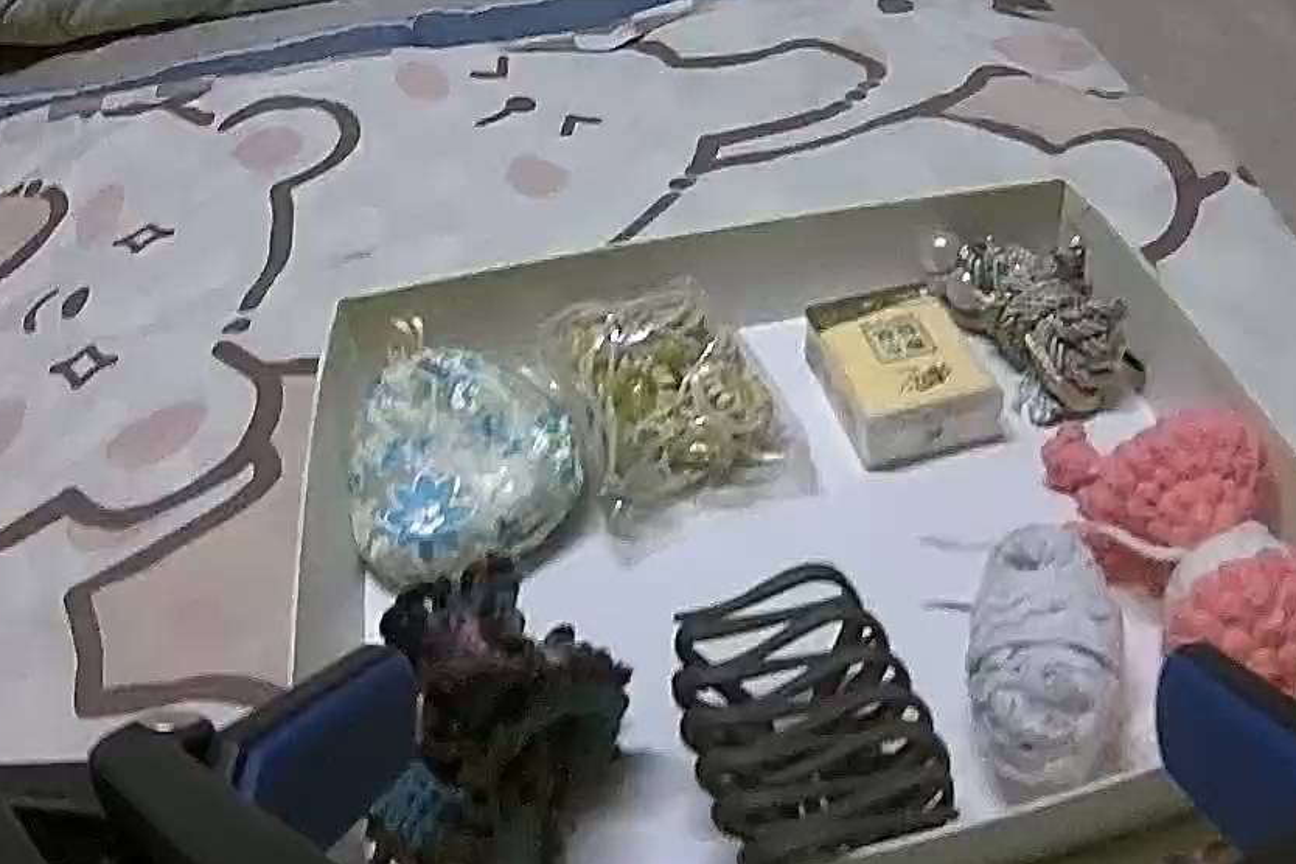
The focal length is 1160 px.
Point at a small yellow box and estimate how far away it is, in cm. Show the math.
Location: (905, 373)
Edge pixels: (828, 396), (975, 356)
Size in pixels = √((975 - 828)² + (396 - 356)²) = 152 px
True size ≈ 5.7 cm
Depth = focal length · true size / size in pixels = 1160 · 5.7 / 152 = 43.5 cm
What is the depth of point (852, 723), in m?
0.292
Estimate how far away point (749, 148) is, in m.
0.600
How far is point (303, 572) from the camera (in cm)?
34.1
